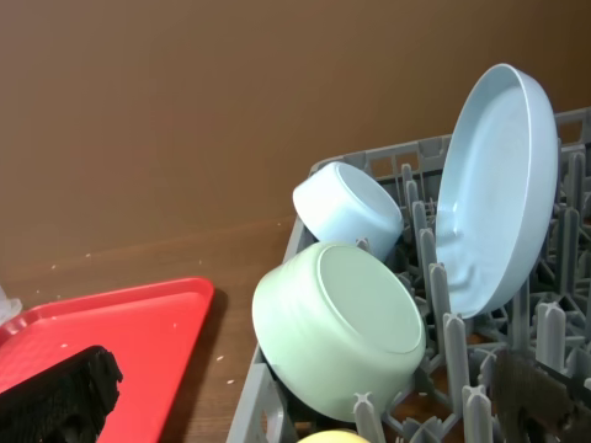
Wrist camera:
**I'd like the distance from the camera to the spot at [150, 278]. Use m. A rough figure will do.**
0.57m

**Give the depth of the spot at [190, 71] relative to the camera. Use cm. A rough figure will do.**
56cm

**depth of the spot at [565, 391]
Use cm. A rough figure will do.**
7cm

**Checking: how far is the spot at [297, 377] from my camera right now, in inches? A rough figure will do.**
9in

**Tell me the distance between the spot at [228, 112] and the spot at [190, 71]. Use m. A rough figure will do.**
0.07m

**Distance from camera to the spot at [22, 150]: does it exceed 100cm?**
no

